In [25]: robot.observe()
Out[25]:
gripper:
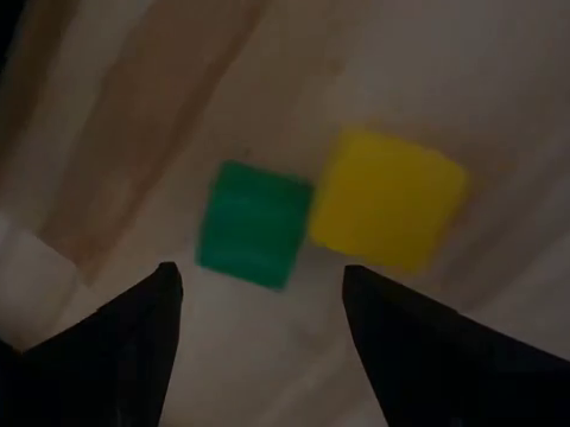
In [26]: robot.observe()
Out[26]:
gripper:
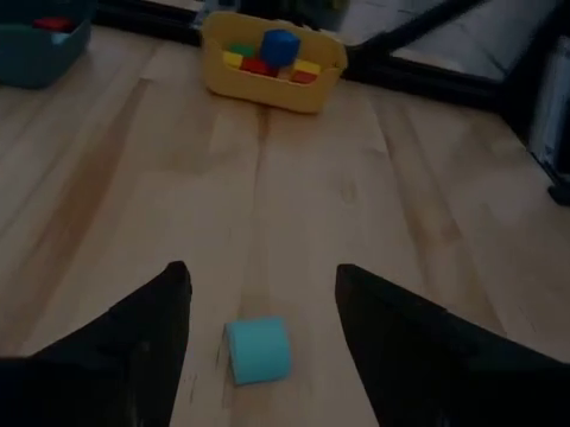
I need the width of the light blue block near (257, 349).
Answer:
1.3 inches.
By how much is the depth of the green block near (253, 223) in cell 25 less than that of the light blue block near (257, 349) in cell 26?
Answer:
3.7 inches.
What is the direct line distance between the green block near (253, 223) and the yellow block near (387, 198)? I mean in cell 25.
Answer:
1.5 inches.
